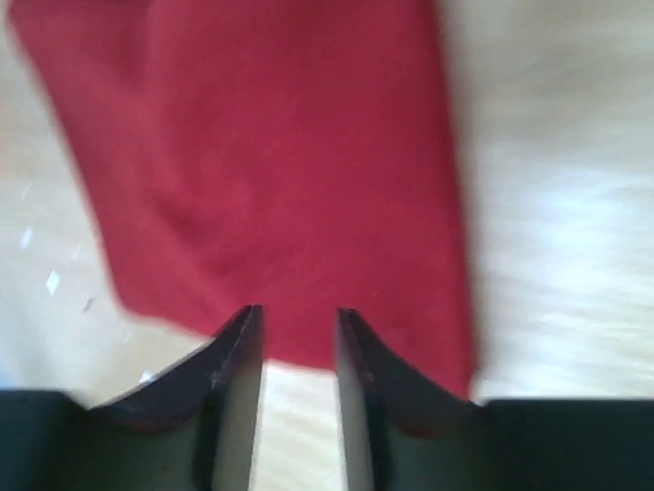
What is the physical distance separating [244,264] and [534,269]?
0.485ft

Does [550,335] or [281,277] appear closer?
[550,335]

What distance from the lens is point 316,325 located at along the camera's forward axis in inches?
10.93

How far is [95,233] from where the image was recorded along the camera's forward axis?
36.1 cm

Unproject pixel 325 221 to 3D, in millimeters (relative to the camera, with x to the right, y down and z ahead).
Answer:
(-1, -11, 238)

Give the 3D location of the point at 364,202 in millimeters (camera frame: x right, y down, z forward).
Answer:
(16, -18, 222)

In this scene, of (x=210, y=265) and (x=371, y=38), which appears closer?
(x=371, y=38)

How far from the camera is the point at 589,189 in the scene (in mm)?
178

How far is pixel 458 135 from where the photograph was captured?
19.3 cm

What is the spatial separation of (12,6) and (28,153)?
10.9cm

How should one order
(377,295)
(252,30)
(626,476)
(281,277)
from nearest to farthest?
(626,476) → (252,30) → (377,295) → (281,277)

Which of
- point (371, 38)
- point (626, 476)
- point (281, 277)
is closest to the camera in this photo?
point (626, 476)

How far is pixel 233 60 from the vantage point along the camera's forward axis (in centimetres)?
22.0

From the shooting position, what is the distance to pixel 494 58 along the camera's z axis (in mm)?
174

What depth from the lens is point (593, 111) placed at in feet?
0.545

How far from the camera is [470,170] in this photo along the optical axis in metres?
0.197

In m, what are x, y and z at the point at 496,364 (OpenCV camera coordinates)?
(0.076, 0.053, 0.235)

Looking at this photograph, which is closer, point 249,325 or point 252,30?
point 249,325

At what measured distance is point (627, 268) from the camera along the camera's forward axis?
185mm

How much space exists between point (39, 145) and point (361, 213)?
24.8cm

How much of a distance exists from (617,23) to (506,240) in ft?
0.267

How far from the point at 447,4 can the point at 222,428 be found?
154 millimetres

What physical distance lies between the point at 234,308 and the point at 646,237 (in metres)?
0.211
